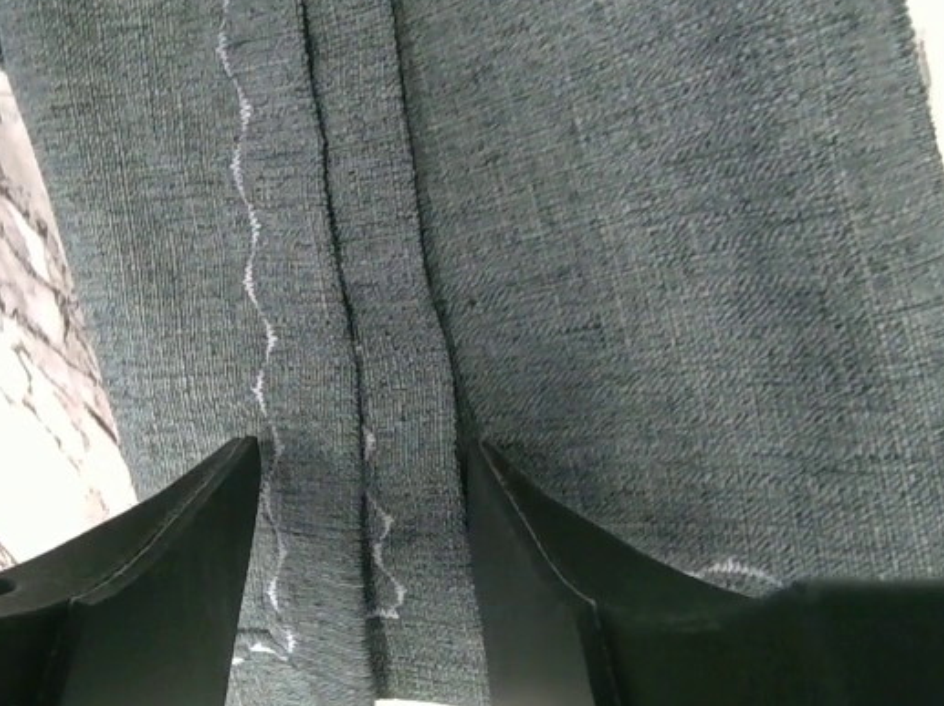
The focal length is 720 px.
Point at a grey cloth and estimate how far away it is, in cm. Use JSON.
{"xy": [583, 194], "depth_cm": 12.5}
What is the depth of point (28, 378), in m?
0.201
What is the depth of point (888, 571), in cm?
11.5
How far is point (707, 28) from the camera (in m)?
0.111
